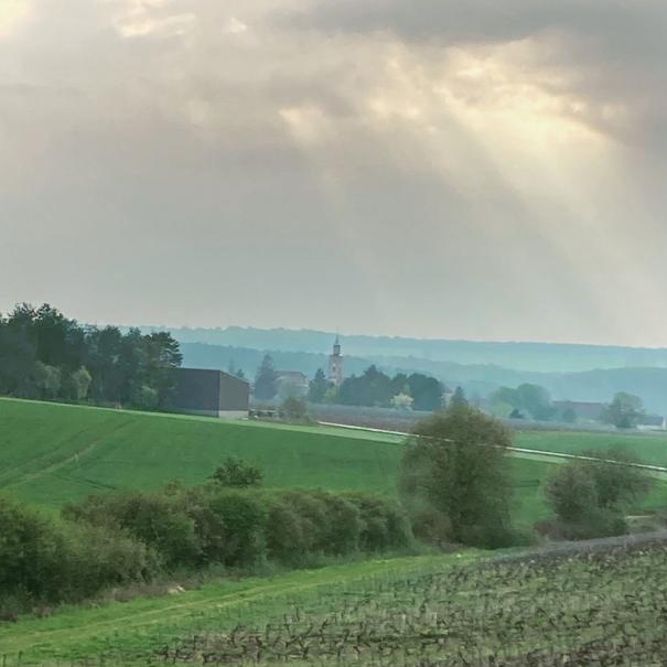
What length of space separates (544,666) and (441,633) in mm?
10610

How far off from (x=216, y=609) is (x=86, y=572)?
7216 mm

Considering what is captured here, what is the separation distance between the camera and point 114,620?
46584 millimetres

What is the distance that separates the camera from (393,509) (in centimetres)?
7908

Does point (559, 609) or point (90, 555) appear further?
point (90, 555)

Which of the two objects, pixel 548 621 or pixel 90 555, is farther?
pixel 90 555

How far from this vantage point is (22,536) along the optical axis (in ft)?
166

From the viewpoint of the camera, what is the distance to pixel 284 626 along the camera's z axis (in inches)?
1587

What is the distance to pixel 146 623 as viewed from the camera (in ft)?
146

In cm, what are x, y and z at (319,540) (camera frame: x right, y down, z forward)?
(-81, 1169, 7152)

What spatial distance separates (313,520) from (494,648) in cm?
3988

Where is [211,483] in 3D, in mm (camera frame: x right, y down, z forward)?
(-6880, 8447, 71506)

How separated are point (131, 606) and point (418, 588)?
1157 centimetres

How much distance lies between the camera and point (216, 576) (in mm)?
60976

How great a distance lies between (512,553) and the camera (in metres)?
68.5

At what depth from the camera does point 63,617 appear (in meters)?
47.7

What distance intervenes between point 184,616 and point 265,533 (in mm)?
21048

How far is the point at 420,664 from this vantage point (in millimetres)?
29357

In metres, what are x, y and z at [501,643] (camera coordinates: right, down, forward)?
(4.39, 8.11, 33.08)

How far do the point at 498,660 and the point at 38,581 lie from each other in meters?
27.1

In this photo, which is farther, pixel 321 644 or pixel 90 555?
pixel 90 555
